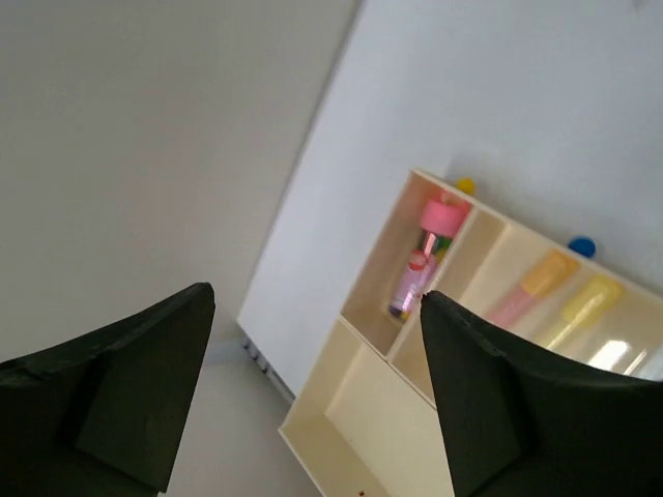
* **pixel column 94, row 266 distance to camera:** 47 centimeters
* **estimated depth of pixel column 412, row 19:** 46 centimeters
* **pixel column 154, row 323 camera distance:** 11 centimeters
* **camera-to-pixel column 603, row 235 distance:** 33 centimeters
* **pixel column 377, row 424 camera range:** 46 centimeters
